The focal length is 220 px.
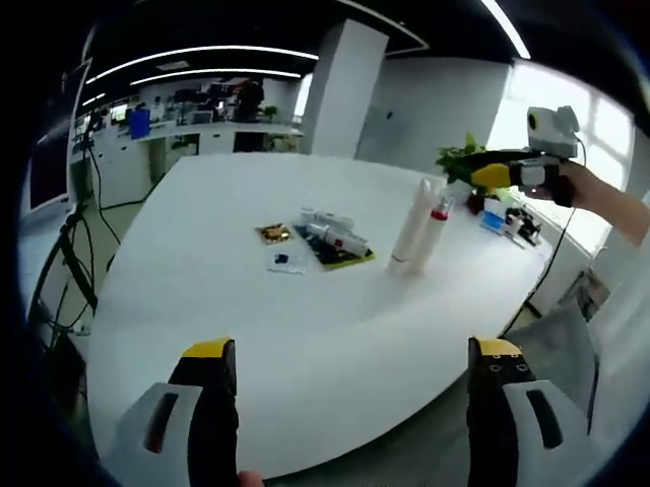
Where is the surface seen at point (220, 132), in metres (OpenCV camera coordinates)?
(-1.286, -1.209, 1.692)

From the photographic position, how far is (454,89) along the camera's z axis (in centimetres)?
194.7

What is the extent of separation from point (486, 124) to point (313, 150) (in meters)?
2.250

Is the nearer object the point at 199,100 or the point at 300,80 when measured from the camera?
the point at 199,100

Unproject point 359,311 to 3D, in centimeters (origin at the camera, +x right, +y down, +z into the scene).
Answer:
(1.9, 8.9, 29.9)

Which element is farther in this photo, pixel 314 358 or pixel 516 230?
pixel 516 230

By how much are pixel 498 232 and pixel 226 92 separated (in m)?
5.036

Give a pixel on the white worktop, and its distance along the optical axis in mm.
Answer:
(235, 304), 254 mm

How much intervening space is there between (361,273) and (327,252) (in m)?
0.074

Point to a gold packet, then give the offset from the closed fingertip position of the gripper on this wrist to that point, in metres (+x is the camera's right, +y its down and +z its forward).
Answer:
(276, 233), offset (-0.135, -0.082, 0.288)

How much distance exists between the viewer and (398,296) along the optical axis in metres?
0.344

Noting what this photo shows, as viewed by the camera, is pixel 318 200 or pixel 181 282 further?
pixel 318 200

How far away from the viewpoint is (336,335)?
10.21 inches

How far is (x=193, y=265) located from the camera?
0.285m

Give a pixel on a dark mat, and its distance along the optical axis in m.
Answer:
(340,254), 0.402 m

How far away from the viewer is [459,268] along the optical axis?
1.542 ft

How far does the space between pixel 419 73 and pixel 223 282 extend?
355.0 centimetres

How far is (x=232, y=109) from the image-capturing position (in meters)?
3.120

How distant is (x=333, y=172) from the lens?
2.892 ft

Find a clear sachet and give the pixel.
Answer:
(290, 262)

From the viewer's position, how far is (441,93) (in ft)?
6.926
